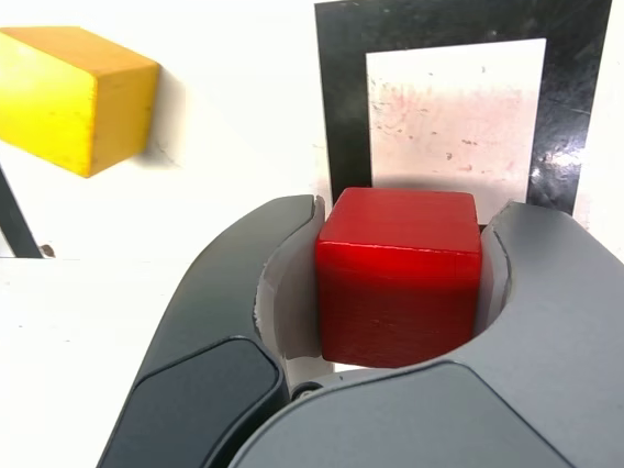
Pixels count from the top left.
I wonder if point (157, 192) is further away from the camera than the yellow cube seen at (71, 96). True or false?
true
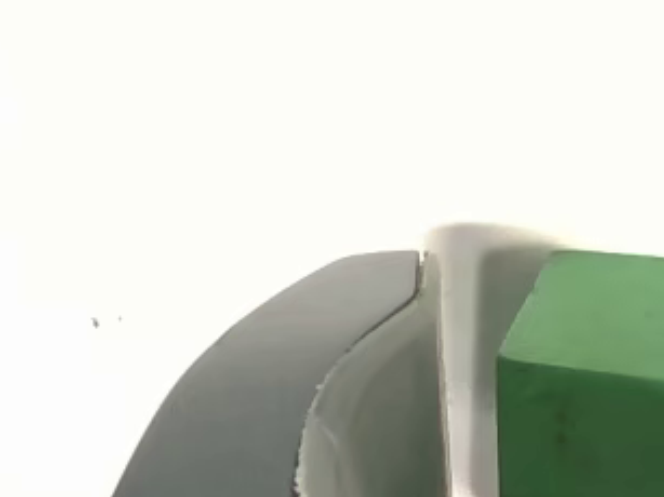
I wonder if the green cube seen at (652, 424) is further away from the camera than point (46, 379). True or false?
false
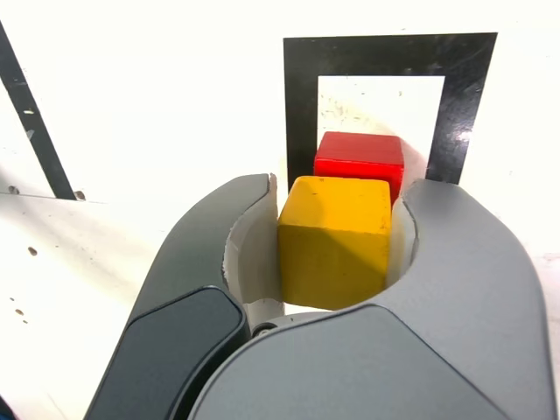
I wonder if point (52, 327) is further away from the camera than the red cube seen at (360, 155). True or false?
true
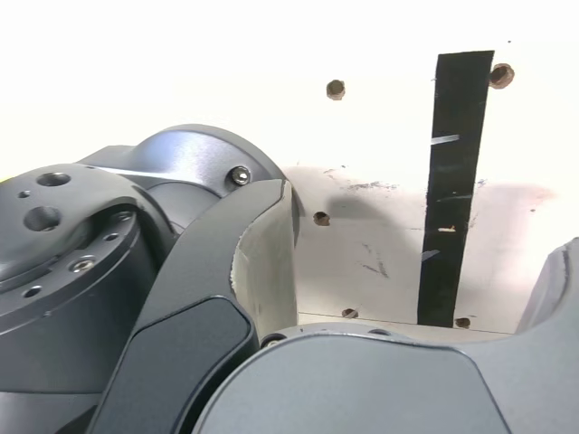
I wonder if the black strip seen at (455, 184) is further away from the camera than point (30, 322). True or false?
true
